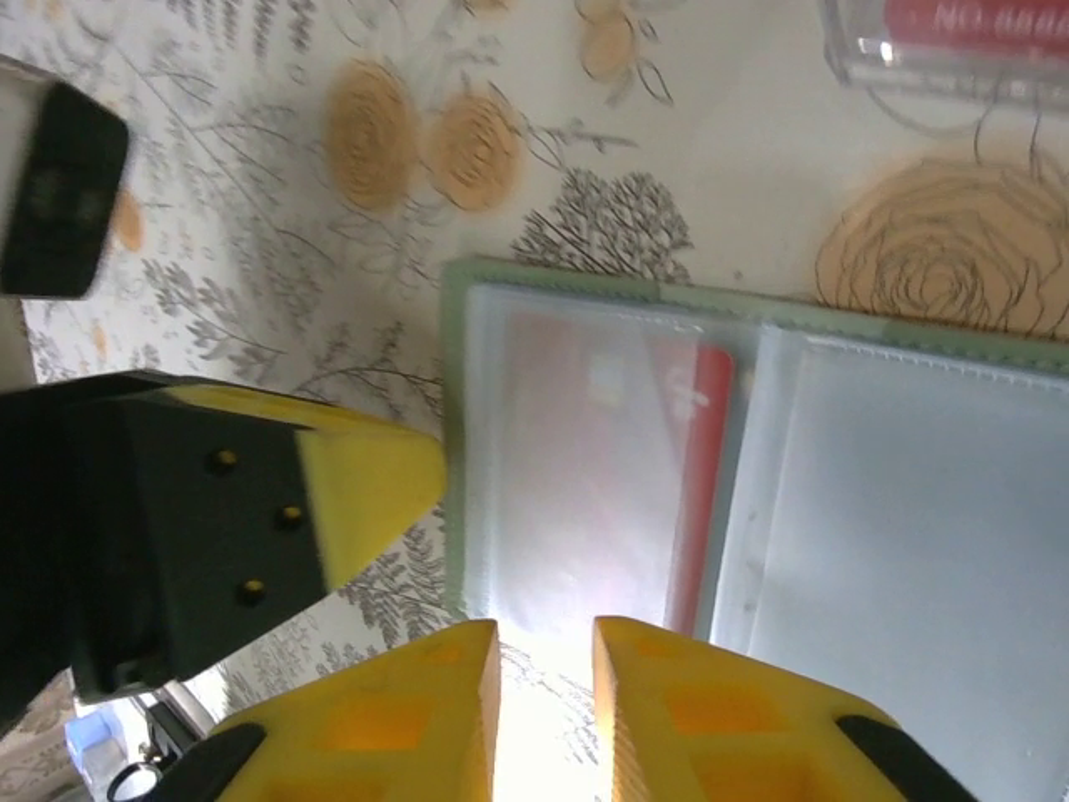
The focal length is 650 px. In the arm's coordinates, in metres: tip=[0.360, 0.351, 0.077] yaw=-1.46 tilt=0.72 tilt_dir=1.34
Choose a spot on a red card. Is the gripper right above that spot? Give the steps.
Red card: pixel (709, 485)
Spot straight below the gripper: (706, 532)
Gap right in the picture ≈ 0.000 m
Gap up in the picture ≈ 0.010 m
Picture right, in the arm's axes = (cos(yaw), sin(yaw)) = (cos(-1.46), sin(-1.46)) = (0.111, -0.994)
Picture up, in the arm's axes = (-sin(yaw), cos(yaw)) = (0.994, 0.111)
Move = gap right × picture right + gap up × picture up = 0.000 × (0.111, -0.994) + 0.010 × (0.994, 0.111) = (0.010, 0.001) m
Goal = tip + move = (0.360, 0.351) + (0.010, 0.001) = (0.370, 0.352) m
Distance to move = √(0.010² + 0.001²) = 0.010 m
Lined up (within 0.02 m)? 0.010 < 0.02, so yes
